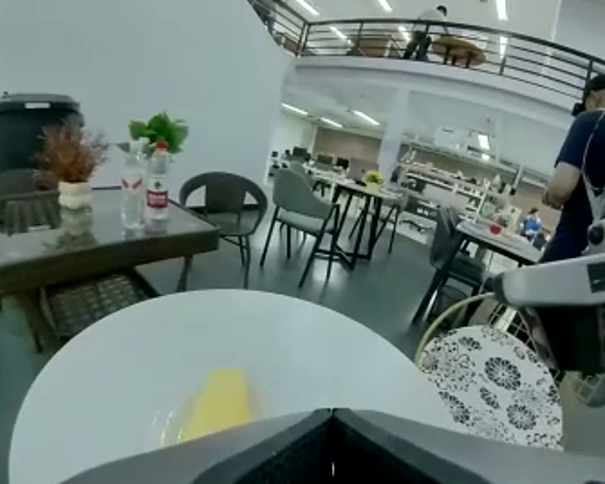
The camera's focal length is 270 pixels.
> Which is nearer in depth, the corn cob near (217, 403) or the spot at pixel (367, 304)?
The corn cob near (217, 403) is nearer the lens.
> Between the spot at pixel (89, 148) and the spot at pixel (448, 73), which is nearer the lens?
Going with the spot at pixel (89, 148).
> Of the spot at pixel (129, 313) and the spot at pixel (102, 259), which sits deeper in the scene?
The spot at pixel (102, 259) is more distant.
